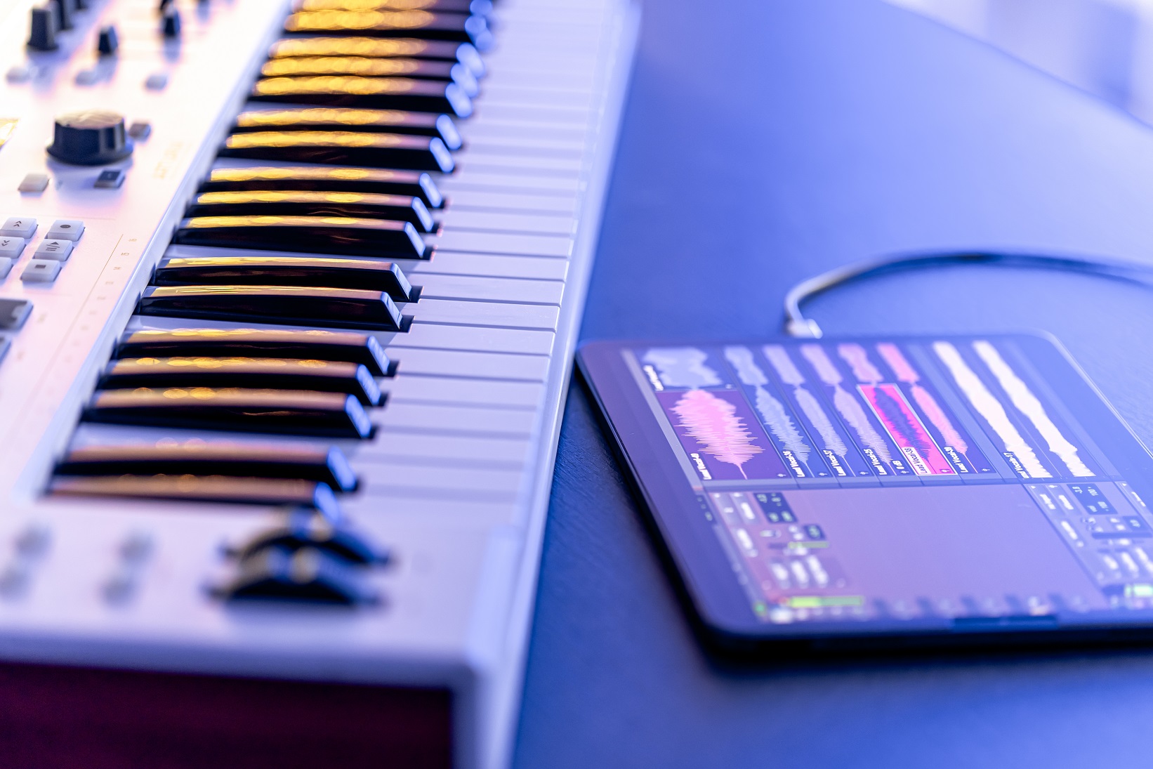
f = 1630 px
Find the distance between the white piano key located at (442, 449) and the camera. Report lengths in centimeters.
48.7

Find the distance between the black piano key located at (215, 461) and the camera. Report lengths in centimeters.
47.3

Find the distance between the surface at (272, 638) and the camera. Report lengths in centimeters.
41.3

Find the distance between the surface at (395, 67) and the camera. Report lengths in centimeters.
67.4

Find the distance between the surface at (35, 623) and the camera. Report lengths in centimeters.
41.4

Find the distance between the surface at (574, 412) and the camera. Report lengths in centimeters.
56.1

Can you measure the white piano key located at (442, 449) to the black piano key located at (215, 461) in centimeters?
6.6

